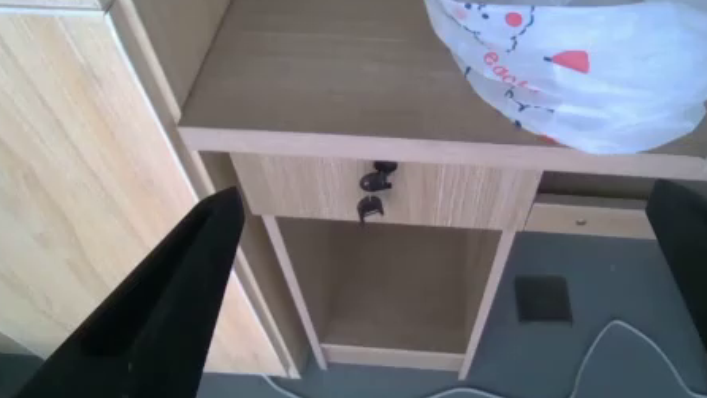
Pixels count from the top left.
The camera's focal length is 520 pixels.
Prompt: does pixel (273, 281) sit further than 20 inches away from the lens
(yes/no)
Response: yes

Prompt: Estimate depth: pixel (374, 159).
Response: approximately 18.2 inches

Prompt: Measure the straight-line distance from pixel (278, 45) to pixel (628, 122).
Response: approximately 12.8 inches

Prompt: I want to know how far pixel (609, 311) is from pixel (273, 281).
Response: approximately 29.7 inches

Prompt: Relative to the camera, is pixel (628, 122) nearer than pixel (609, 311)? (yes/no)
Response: yes

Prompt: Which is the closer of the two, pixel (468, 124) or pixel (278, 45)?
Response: pixel (468, 124)

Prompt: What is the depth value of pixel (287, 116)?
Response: approximately 18.3 inches

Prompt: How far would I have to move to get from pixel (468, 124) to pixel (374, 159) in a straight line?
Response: approximately 3.4 inches

